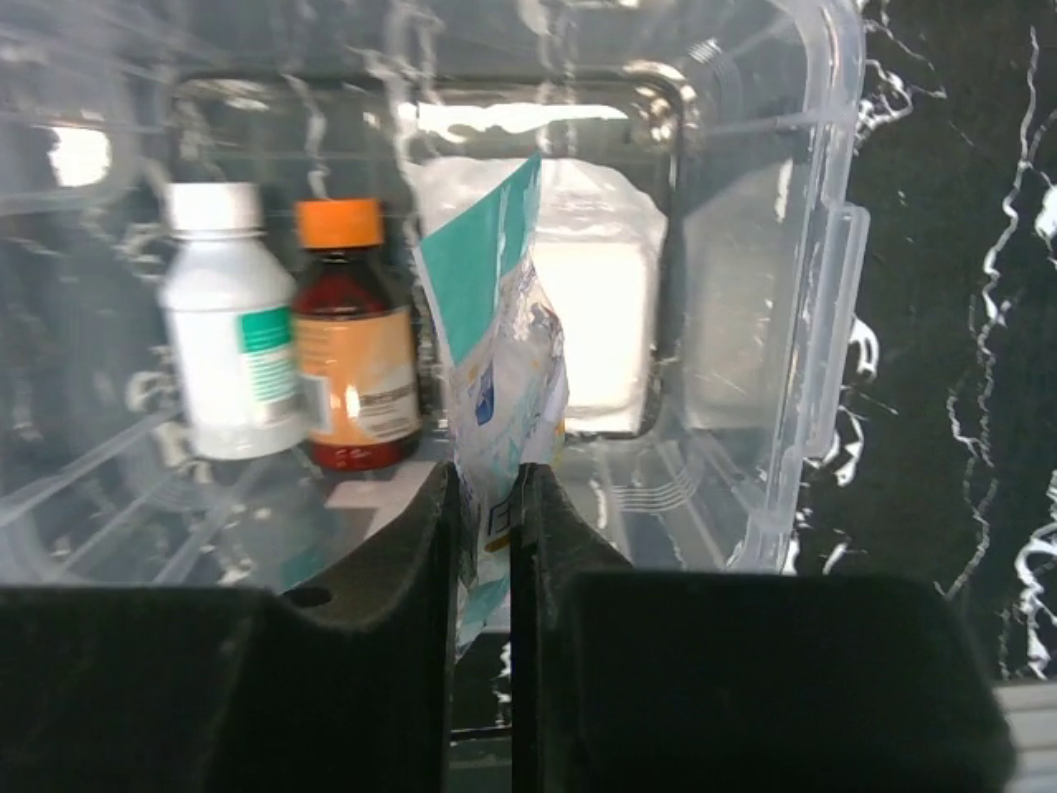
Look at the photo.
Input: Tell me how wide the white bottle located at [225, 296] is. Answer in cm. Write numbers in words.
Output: four centimetres
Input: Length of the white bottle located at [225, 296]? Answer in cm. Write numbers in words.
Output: ten centimetres
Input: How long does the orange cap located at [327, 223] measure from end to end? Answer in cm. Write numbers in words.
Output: three centimetres
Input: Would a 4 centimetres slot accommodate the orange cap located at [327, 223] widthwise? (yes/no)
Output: yes
